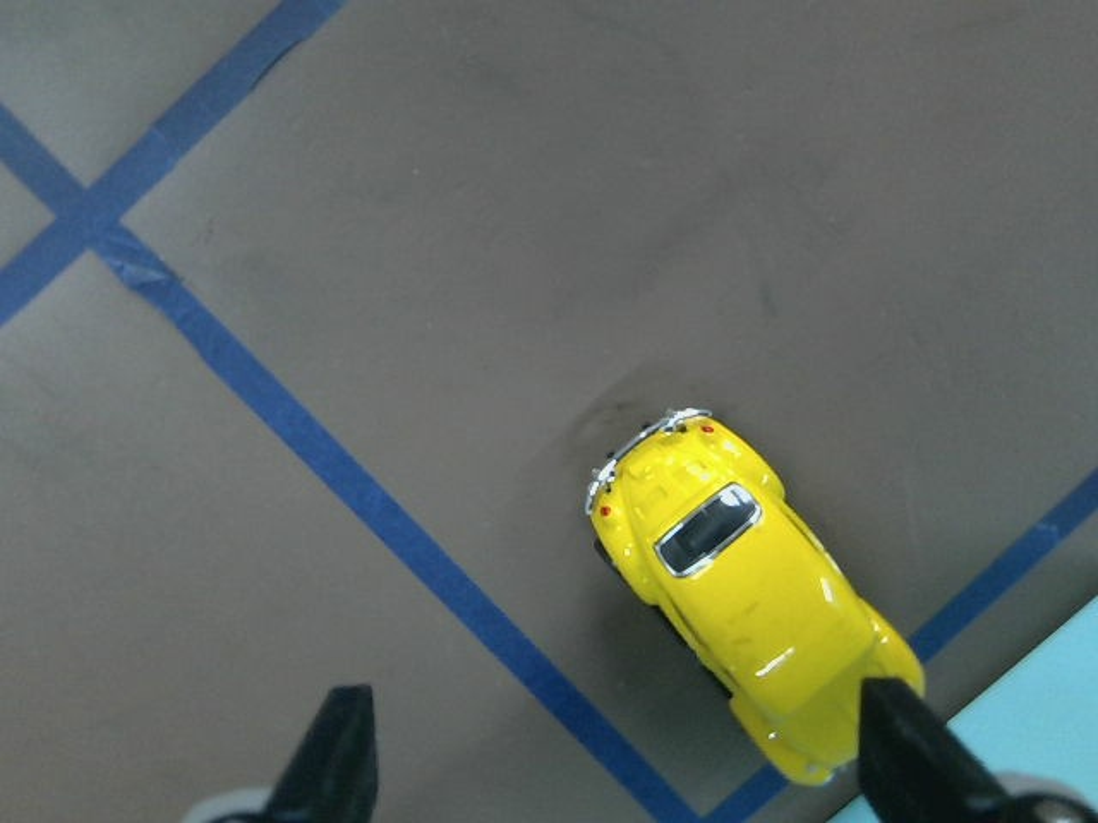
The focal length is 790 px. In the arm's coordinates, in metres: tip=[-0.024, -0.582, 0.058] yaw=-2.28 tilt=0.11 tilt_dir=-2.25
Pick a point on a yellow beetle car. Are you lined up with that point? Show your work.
Yellow beetle car: pixel (695, 523)
Going straight down, the gripper lands at: (573, 604)
Gap right in the image ~ 0.026 m
Gap up in the image ~ 0.029 m
Image right, in the arm's axes = (cos(yaw), sin(yaw)) = (cos(-2.28), sin(-2.28)) = (-0.651, -0.759)
Image up, in the arm's axes = (-sin(yaw), cos(yaw)) = (0.759, -0.651)
Move = gap right * image right + gap up * image up = 0.026 * (-0.651, -0.759) + 0.029 * (0.759, -0.651) = (0.005, -0.039) m
Goal = tip + move = (-0.024, -0.582) + (0.005, -0.039) = (-0.019, -0.621) m
Length of the move = sqrt(0.005**2 + (-0.039)**2) = 0.039 m
Lined up (within 0.02 m)? 0.039 >= 0.02, so no
